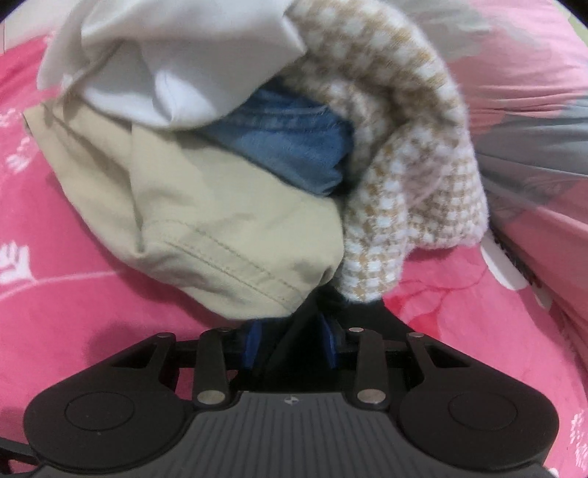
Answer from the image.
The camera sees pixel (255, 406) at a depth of 57 mm.
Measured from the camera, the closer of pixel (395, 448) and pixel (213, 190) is pixel (395, 448).
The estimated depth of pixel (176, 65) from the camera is 91 mm.
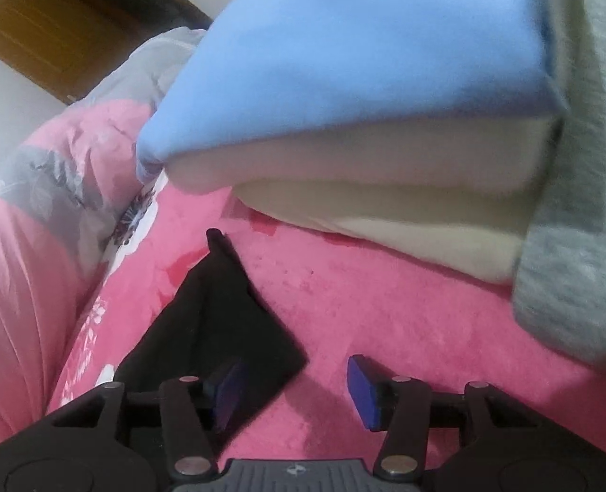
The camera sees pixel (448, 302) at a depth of 135 mm.
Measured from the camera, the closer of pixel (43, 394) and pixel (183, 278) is pixel (183, 278).
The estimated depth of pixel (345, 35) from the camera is 66 mm.
